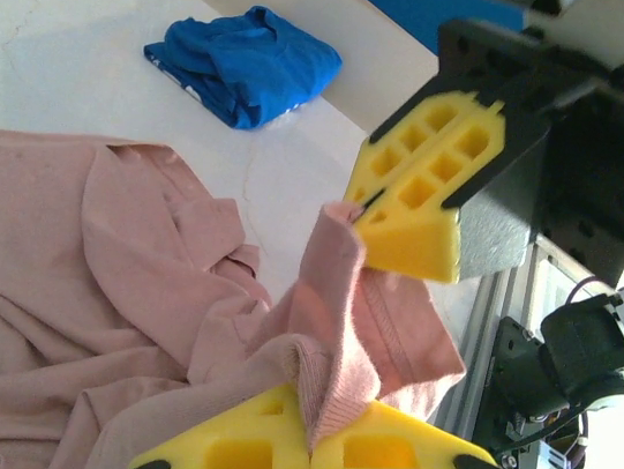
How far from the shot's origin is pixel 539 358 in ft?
1.456

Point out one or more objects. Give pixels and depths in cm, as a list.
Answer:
- t-shirt [75, 265]: 32.4 cm

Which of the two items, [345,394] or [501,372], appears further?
[501,372]

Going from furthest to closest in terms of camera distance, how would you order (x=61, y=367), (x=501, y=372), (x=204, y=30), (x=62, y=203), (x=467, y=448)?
(x=204, y=30) → (x=501, y=372) → (x=62, y=203) → (x=61, y=367) → (x=467, y=448)

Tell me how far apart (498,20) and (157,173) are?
47.9 centimetres

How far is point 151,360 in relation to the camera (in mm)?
294

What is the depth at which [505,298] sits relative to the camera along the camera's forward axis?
59.7 centimetres

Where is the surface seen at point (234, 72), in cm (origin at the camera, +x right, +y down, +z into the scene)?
(-8.7, -18.3, 51.1)

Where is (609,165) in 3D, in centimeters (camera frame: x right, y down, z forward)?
(9.3, -2.2, 14.3)

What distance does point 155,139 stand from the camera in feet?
1.549

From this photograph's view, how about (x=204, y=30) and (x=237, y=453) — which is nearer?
(x=237, y=453)

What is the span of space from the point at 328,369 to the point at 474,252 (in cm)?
9.0

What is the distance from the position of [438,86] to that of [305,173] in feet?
1.291

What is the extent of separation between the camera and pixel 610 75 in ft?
0.470

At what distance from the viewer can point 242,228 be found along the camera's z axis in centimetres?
42.8

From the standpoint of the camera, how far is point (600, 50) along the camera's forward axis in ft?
0.483

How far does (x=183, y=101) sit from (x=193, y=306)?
0.966 ft

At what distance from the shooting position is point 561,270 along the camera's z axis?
28.02 inches
